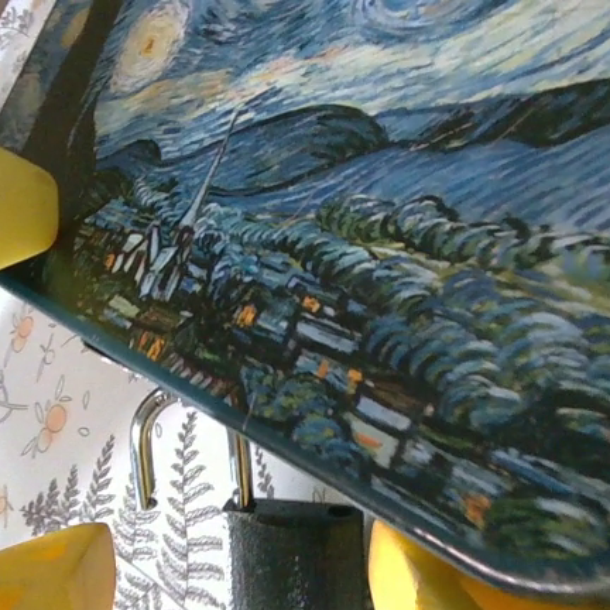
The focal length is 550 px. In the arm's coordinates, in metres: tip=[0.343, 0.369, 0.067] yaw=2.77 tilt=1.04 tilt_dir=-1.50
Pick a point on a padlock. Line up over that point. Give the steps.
Padlock: pixel (295, 572)
Where the gripper would land: (329, 559)
Error right in the picture ≈ -0.009 m
Error up in the picture ≈ -0.002 m
Picture right, in the arm's axes = (cos(yaw), sin(yaw)) = (cos(2.77), sin(2.77)) = (-0.932, 0.363)
Picture up, in the arm's axes = (-sin(yaw), cos(yaw)) = (-0.363, -0.932)
Move = error right * picture right + error up * picture up = -0.009 * (-0.932, 0.363) + (-0.002) * (-0.363, -0.932) = (0.009, -0.001) m
Goal = tip + move = (0.343, 0.369) + (0.009, -0.001) = (0.352, 0.368) m
Length of the move = sqrt(0.009^2 + (-0.001)^2) = 0.009 m
Lined up to begin with (within 0.02 m)? 0.009 < 0.02, so yes
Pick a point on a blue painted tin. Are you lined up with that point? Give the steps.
Blue painted tin: pixel (415, 212)
Where the gripper would land: (329, 559)
Error right in the picture ≈ 0.044 m
Error up in the picture ≈ 0.033 m
Picture right, in the arm's axes = (cos(yaw), sin(yaw)) = (cos(2.77), sin(2.77)) = (-0.932, 0.363)
Picture up, in the arm's axes = (-sin(yaw), cos(yaw)) = (-0.363, -0.932)
Move = error right * picture right + error up * picture up = 0.044 * (-0.932, 0.363) + 0.033 * (-0.363, -0.932) = (-0.053, -0.015) m
Goal = tip + move = (0.343, 0.369) + (-0.053, -0.015) = (0.290, 0.354) m
Length of the move = sqrt((-0.053)^2 + (-0.015)^2) = 0.055 m
Lined up (within 0.02 m)? 0.055 >= 0.02, so no
